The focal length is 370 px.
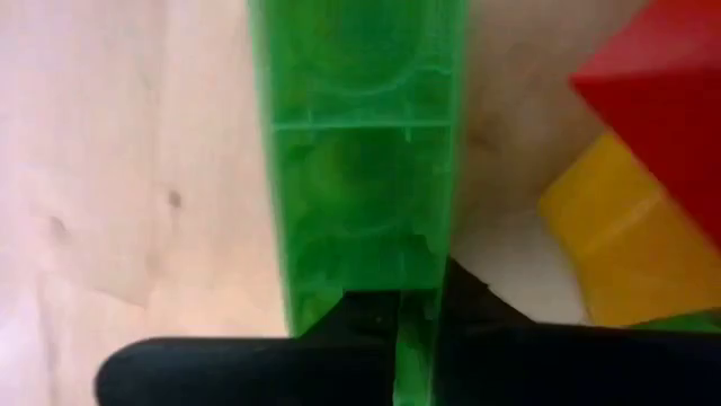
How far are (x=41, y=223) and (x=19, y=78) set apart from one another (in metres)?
0.053

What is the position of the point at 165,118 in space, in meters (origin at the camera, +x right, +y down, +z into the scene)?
(-0.059, -0.026, 0.108)

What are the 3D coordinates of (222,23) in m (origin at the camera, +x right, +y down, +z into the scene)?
(-0.037, -0.048, 0.095)

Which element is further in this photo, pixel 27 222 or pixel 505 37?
pixel 27 222

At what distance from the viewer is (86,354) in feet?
0.525

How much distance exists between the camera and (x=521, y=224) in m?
0.103

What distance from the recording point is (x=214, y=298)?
13.4cm

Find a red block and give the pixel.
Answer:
(659, 107)

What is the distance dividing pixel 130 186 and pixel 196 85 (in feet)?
0.147

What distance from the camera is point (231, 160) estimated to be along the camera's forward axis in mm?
110

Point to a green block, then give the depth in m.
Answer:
[358, 159], 0.074 m

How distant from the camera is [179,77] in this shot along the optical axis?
0.103 meters

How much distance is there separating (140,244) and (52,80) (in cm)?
5.7

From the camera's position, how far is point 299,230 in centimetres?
8.0

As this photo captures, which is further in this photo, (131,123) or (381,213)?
(131,123)

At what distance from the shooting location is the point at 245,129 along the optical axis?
0.105m

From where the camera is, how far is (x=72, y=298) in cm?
14.7

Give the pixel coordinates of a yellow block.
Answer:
[620,254]

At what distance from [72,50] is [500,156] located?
12.5cm

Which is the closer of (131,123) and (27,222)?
(131,123)
